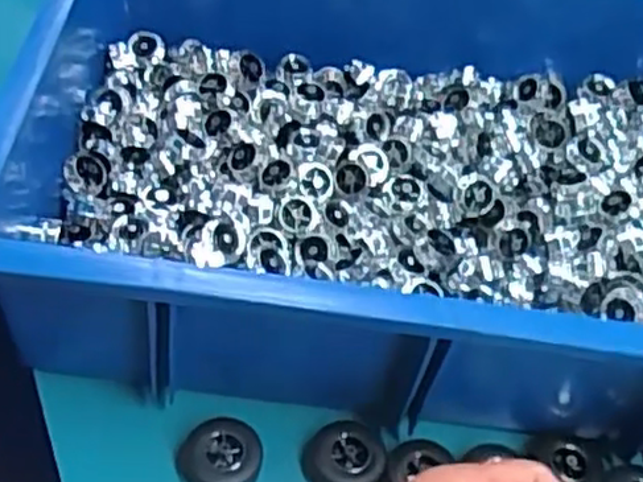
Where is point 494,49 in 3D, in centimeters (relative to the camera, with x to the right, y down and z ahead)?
(13.2, -14.6, 66.4)

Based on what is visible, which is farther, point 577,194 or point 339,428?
point 577,194

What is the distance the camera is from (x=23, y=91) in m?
0.423

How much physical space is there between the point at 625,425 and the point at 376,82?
0.907ft

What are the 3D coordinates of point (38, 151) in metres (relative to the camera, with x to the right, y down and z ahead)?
(-0.168, -0.053, 0.509)

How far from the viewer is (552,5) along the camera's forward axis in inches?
24.15

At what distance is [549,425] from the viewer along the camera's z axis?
468 mm

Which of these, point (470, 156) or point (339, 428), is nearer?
point (339, 428)

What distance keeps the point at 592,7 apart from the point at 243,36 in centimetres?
26.2

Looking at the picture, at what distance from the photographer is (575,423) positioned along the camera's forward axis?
0.467 m

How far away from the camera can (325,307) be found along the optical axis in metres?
0.370

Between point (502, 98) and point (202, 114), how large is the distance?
0.212 metres

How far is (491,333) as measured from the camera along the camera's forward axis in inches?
14.79

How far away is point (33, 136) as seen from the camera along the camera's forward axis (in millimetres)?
508

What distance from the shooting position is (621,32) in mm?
627

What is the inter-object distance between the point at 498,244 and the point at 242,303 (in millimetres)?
209

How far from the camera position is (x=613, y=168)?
56.2 centimetres

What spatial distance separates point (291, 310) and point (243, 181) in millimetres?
170

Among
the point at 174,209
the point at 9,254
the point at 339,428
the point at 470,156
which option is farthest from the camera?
the point at 470,156

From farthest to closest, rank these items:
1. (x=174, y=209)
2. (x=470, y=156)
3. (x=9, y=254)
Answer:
1. (x=470, y=156)
2. (x=174, y=209)
3. (x=9, y=254)

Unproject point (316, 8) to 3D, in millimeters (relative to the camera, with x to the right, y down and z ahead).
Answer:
(-4, -174, 649)

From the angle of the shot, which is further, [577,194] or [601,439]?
[577,194]

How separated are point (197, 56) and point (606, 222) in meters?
0.287
